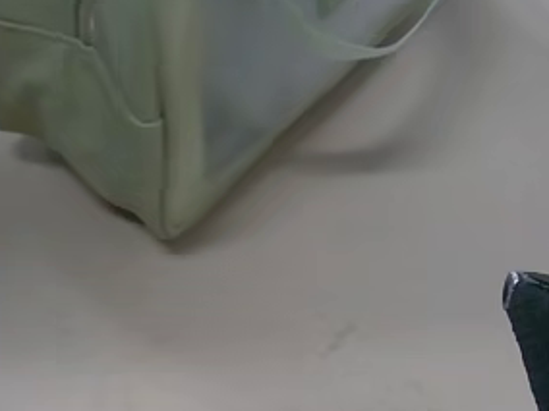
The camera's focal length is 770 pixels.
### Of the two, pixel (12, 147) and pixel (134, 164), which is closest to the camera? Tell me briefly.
Pixel (134, 164), by the look of it.

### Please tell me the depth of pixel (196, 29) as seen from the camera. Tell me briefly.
22.9 cm, roughly.

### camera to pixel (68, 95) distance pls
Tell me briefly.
Around 25.8 cm.

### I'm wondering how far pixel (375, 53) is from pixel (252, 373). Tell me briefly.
13.3 cm or so.

